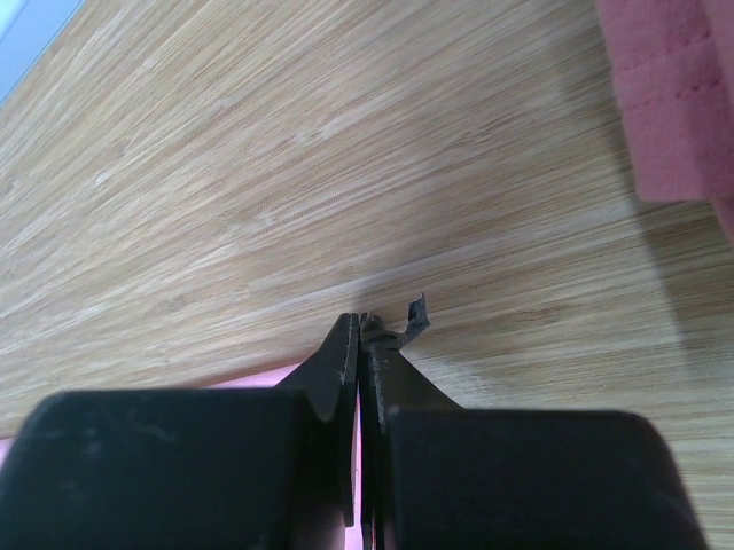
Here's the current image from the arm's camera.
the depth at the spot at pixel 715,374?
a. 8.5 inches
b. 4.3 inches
b. 4.3 inches
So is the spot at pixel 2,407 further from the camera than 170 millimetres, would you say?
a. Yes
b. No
a. Yes
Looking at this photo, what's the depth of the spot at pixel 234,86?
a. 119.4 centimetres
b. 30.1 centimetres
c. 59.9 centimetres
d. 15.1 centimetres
d. 15.1 centimetres
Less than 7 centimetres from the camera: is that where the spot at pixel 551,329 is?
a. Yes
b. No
b. No
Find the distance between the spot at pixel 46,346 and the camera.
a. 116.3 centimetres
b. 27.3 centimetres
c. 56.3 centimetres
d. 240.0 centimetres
b. 27.3 centimetres
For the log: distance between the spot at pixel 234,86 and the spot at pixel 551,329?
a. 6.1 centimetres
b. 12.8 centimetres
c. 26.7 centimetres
b. 12.8 centimetres
